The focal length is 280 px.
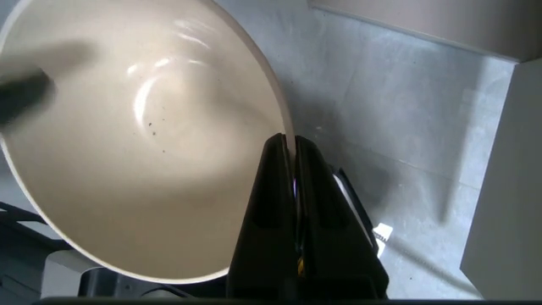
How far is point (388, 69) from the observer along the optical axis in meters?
0.633

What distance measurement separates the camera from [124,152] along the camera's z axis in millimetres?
185

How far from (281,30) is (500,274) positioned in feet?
2.081

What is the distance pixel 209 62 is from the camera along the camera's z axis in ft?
0.518

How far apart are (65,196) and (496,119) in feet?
2.474

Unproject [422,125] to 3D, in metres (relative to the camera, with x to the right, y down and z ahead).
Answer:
(0.346, -0.060, 0.633)

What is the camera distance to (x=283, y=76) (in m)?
0.690

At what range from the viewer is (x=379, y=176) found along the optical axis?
0.671 m

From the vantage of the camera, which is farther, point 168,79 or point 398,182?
point 398,182

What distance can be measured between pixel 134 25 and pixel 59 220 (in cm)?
11.9

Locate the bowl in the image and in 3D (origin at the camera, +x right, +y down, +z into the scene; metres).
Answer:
[145,169], at (-0.086, 0.012, 0.189)

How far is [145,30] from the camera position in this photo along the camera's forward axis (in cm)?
15.3

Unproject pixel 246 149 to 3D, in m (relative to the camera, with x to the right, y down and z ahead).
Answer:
(-0.015, -0.002, 0.169)

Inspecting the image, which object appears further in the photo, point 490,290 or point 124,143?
point 490,290

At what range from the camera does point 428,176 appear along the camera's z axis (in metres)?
0.644

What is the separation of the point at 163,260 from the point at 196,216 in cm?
3.1

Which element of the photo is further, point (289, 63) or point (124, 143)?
point (289, 63)

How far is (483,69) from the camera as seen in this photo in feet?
1.942
